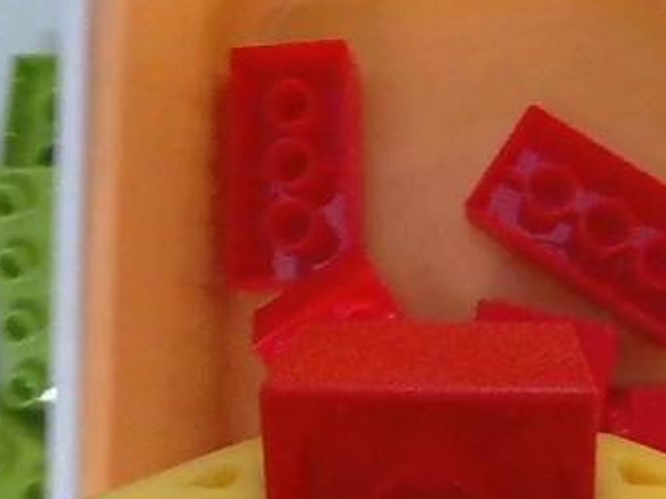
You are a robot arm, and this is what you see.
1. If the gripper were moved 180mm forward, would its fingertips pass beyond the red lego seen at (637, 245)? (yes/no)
Yes
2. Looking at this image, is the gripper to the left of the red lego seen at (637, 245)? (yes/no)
Yes
